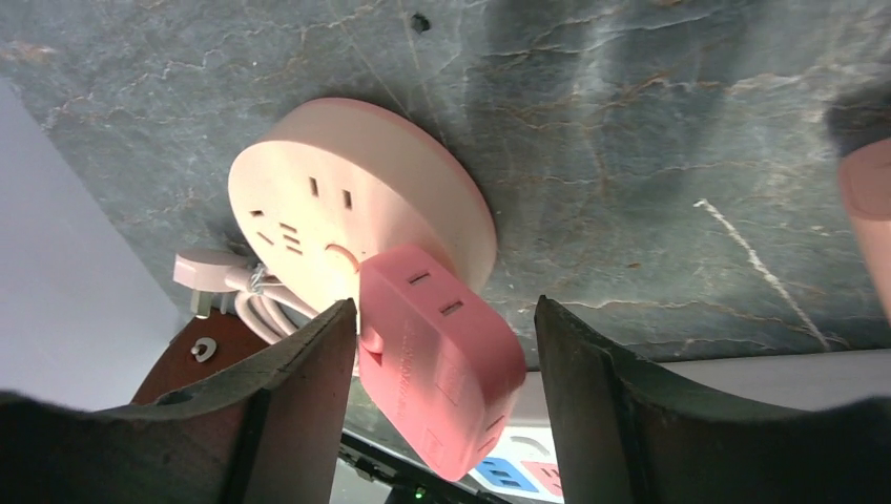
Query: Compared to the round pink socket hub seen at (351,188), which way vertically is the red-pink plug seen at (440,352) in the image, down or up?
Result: down
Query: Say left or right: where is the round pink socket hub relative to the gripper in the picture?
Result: left
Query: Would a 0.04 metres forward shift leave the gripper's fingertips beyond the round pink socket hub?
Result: yes
